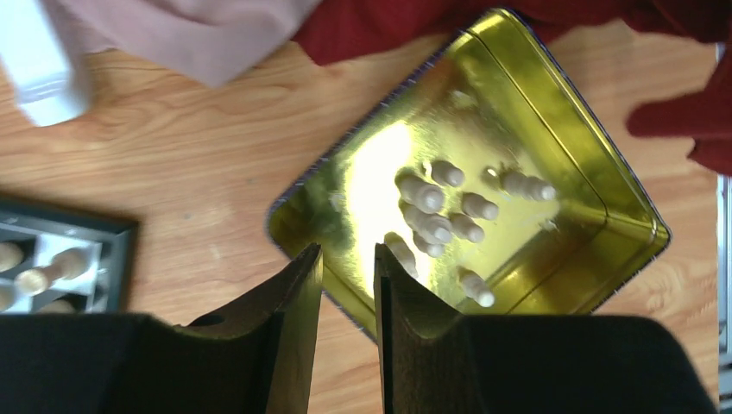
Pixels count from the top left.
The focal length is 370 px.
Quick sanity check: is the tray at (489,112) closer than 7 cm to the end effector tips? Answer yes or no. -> no
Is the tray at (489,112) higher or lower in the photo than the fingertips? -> higher
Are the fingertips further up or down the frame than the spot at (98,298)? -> up
